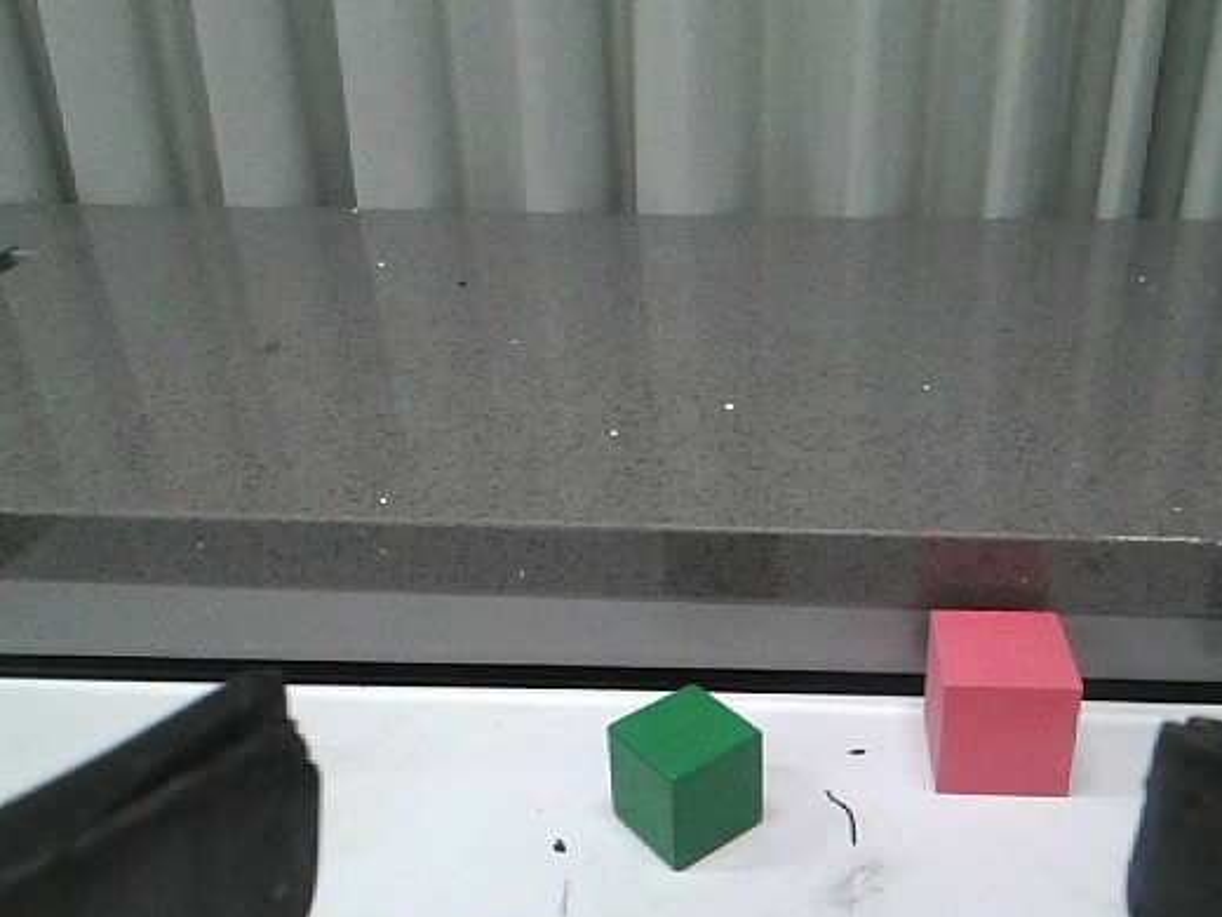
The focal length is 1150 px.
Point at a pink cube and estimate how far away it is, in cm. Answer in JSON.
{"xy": [999, 680], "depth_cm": 49.5}
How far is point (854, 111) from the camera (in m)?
1.05
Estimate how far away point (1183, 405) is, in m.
0.68
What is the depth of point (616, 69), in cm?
108.4
